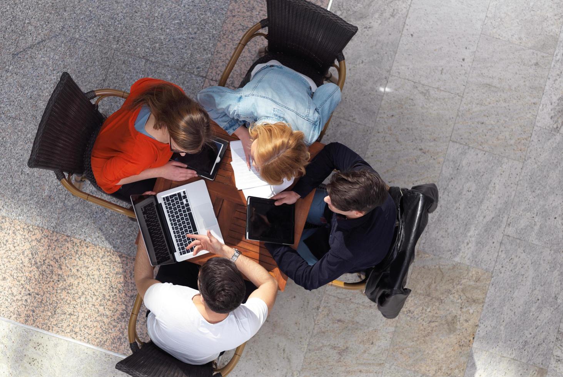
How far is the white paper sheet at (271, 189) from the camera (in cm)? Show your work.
Opposite edges: (242, 193), (294, 181)
True span ~ 25.7 cm
Apparent span = sqrt((294 - 242)**2 + (193 - 181)**2) = 53 px
Focal length ~ 400 px
Distance = focal length * true span / apparent span = 400 * 25.7 / 53 = 194.0 cm
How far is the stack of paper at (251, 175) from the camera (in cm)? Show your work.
Opposite edges: (230, 141), (290, 185)
True span ~ 36.5 cm
Apparent span = sqrt((290 - 230)**2 + (185 - 141)**2) = 74 px
Distance = focal length * true span / apparent span = 400 * 36.5 / 74 = 197.3 cm
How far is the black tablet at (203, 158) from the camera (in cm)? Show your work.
Opposite edges: (172, 155), (217, 172)
True span ~ 23.4 cm
Apparent span = sqrt((217 - 172)**2 + (172 - 155)**2) = 48 px
Distance = focal length * true span / apparent span = 400 * 23.4 / 48 = 195.0 cm
